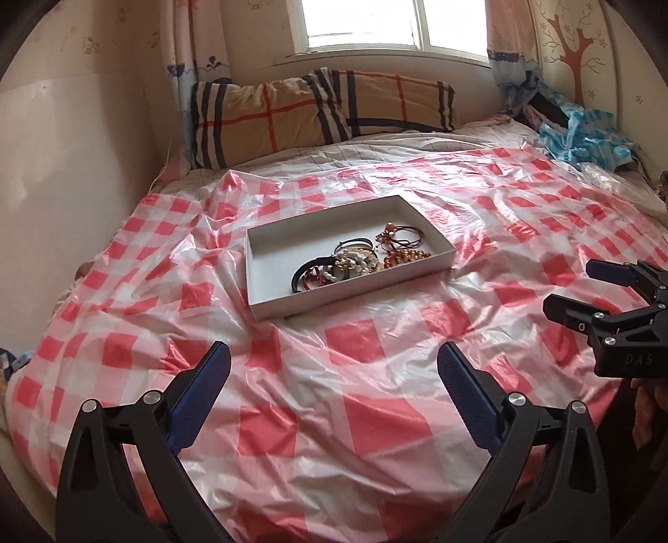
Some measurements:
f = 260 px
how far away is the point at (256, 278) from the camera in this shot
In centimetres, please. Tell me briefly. Approximately 38.0 centimeters.
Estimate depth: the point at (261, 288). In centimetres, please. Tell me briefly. About 36.2 centimeters from the camera.
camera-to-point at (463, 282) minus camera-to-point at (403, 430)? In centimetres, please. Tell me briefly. 16.3 centimeters farther.
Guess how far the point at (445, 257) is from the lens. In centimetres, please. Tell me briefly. About 33.5 centimeters from the camera.
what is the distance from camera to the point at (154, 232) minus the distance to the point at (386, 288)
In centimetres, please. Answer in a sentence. The point at (154, 232) is 23.2 centimeters farther back.
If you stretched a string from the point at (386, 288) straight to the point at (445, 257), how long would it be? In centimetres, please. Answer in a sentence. They're about 9.7 centimeters apart.
